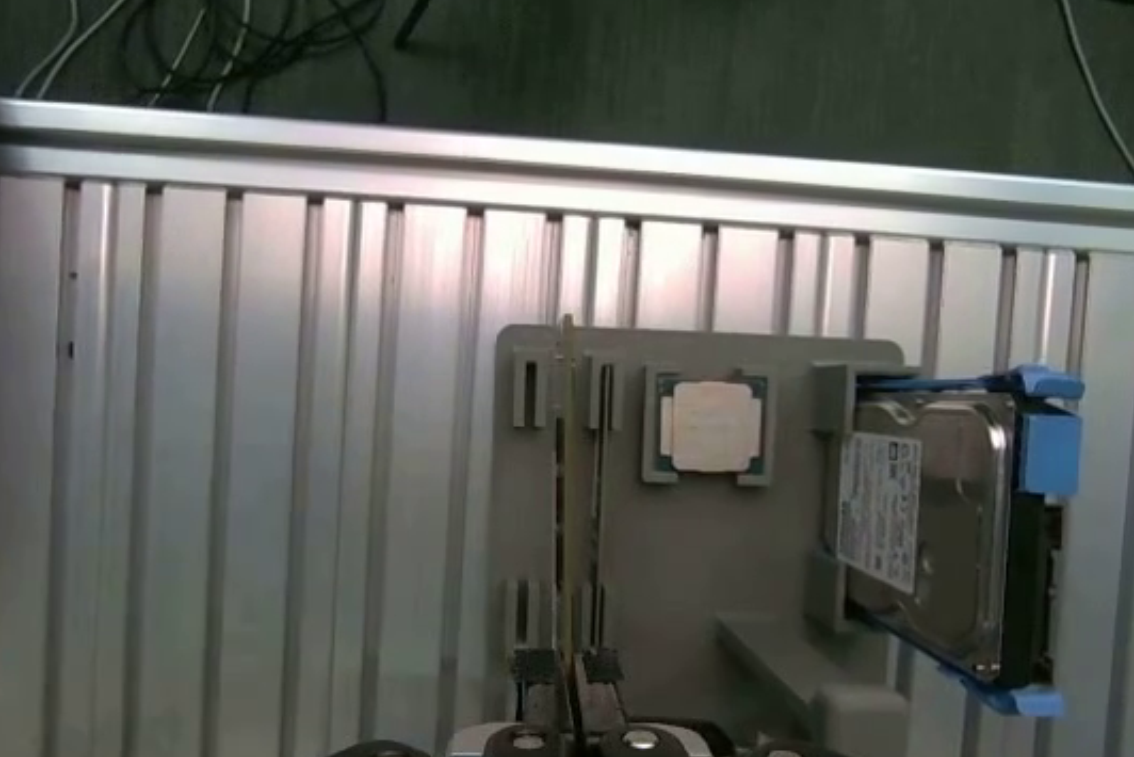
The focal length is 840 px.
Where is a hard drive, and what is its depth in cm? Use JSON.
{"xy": [945, 546], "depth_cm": 30.8}
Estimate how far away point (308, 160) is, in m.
0.416
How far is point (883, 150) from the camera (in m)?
1.264
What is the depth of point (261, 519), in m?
0.420
